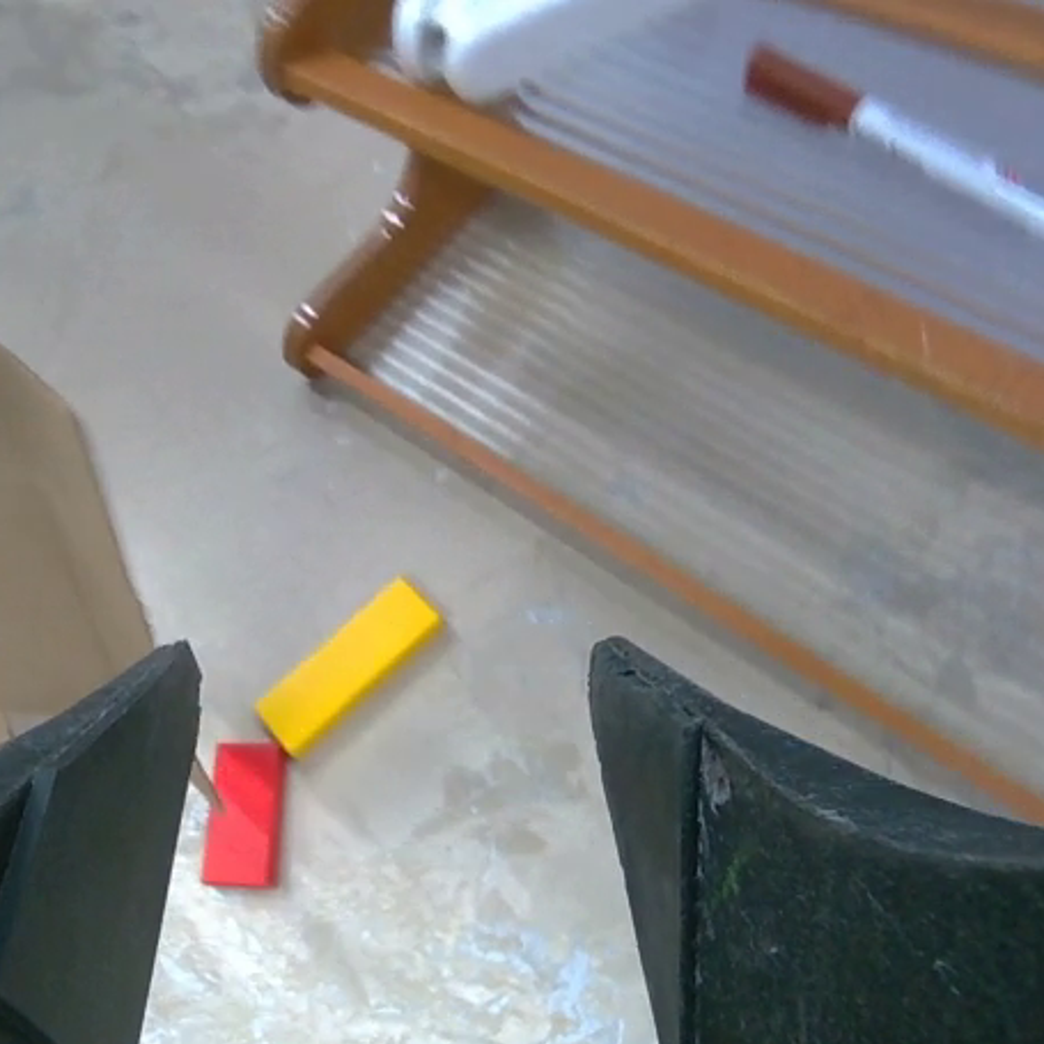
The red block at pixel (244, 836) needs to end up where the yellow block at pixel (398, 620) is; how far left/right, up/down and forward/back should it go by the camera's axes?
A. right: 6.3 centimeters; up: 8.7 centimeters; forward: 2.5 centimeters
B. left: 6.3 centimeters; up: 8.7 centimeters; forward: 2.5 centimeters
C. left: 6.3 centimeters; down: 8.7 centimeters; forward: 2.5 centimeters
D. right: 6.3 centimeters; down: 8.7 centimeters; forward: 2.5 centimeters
A
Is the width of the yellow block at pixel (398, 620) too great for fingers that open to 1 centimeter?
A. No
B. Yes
B
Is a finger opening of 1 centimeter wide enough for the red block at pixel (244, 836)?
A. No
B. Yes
A
